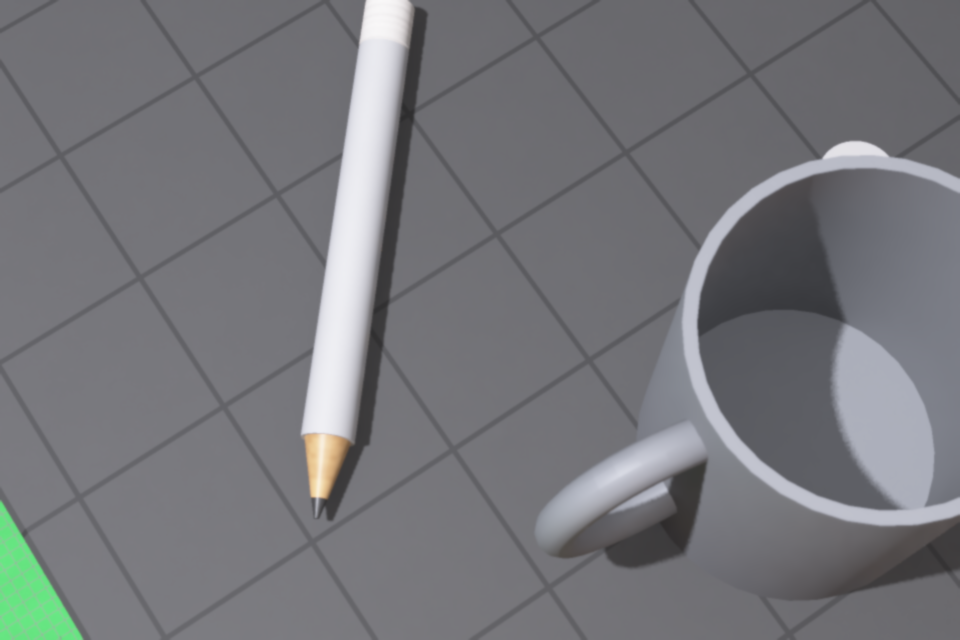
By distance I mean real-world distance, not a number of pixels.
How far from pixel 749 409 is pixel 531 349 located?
0.196ft

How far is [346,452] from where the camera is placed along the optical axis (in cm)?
41.3

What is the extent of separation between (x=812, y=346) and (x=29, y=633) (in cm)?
73.5

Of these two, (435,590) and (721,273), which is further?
(435,590)

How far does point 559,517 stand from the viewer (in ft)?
1.12

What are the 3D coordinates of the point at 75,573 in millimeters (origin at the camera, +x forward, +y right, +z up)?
(410, -103, -65)

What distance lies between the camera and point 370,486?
16.44 inches

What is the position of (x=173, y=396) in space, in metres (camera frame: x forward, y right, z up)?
(0.425, -0.081, -0.020)

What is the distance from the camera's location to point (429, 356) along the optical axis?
16.89 inches

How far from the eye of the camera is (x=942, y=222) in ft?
1.16

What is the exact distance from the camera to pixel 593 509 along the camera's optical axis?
33.7 centimetres

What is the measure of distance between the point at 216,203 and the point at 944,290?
19.5 centimetres

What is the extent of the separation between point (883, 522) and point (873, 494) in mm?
99

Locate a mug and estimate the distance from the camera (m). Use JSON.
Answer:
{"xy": [800, 388], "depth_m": 0.422}

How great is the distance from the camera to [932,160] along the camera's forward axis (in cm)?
44.8

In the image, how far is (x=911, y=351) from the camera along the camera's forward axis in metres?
0.41

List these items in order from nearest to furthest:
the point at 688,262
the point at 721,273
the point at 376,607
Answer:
1. the point at 721,273
2. the point at 376,607
3. the point at 688,262

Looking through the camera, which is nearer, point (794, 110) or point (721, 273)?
point (721, 273)
